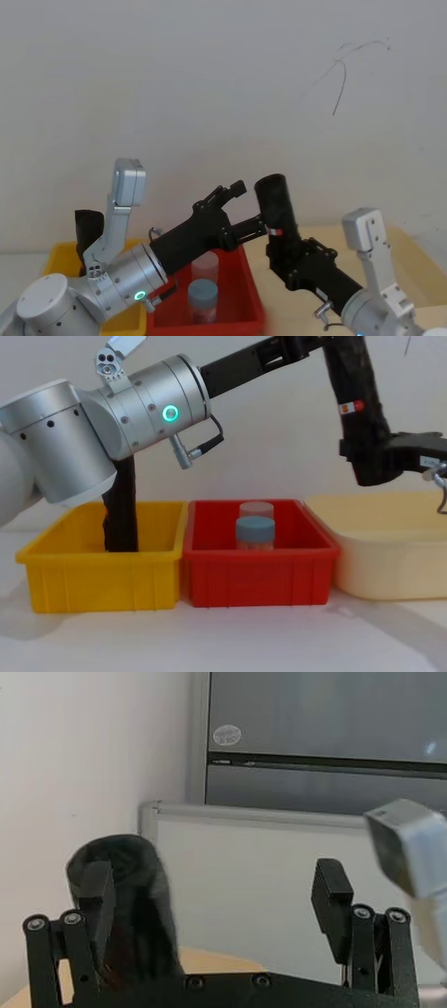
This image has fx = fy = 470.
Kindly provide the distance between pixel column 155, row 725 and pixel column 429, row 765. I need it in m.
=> Pixel column 429, row 765 lies at a distance from pixel column 155, row 725 of about 0.71 m.
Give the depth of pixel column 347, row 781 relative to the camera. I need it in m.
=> The camera's distance to pixel column 347, row 781 comes out to 1.25 m.
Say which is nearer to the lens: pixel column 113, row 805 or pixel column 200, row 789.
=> When pixel column 113, row 805 and pixel column 200, row 789 are compared by distance to the camera, the closer is pixel column 113, row 805.
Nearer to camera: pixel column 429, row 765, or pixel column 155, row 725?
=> Checking pixel column 429, row 765 against pixel column 155, row 725, the one with less depth is pixel column 155, row 725.
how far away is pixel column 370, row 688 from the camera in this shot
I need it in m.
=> The distance from the camera to pixel column 370, row 688 is 1.21 m.
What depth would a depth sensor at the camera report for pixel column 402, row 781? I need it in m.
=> Pixel column 402, row 781 sits 1.23 m from the camera.
